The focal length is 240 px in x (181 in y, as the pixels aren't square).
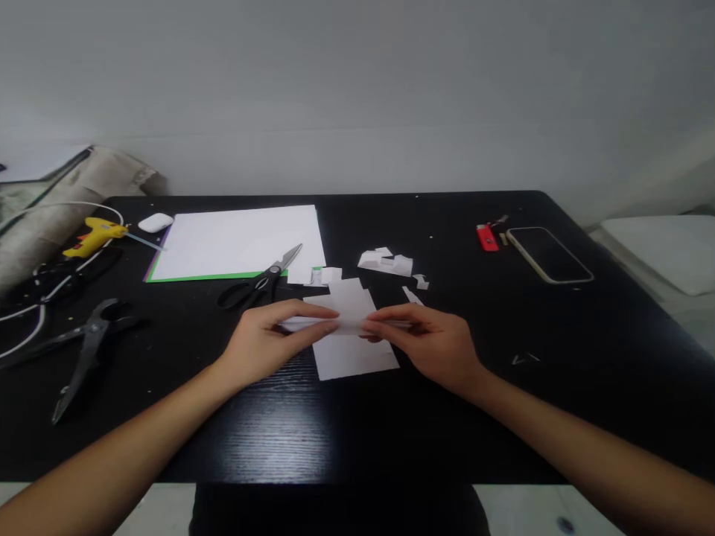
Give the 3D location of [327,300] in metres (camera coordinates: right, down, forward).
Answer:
(-0.045, 0.065, 0.349)

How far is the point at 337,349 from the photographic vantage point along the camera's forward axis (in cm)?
31.0

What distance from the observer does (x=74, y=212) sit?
399 millimetres

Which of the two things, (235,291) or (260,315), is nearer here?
(260,315)

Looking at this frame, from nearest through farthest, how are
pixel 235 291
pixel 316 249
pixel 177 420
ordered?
1. pixel 177 420
2. pixel 235 291
3. pixel 316 249

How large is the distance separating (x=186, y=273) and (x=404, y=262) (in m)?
0.36

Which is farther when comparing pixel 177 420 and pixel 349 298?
pixel 349 298

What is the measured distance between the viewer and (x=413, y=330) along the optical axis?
0.929 feet

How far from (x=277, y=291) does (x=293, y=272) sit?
48 mm

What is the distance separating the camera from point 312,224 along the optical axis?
0.46 meters

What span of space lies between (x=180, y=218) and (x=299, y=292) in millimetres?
336

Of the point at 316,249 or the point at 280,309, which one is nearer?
the point at 280,309

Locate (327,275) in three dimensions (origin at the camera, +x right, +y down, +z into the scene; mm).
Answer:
(-48, 16, 375)

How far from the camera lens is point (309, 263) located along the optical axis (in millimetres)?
395

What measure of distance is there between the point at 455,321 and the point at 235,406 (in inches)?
22.68

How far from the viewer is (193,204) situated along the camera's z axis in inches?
29.10

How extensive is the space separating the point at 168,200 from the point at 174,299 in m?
0.63

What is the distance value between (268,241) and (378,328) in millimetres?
286

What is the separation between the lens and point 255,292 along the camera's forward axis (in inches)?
13.73

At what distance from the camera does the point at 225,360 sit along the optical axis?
218 mm

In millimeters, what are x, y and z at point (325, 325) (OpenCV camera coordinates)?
(-34, 81, 248)

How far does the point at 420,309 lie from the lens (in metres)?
0.26

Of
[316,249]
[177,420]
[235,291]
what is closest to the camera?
[177,420]
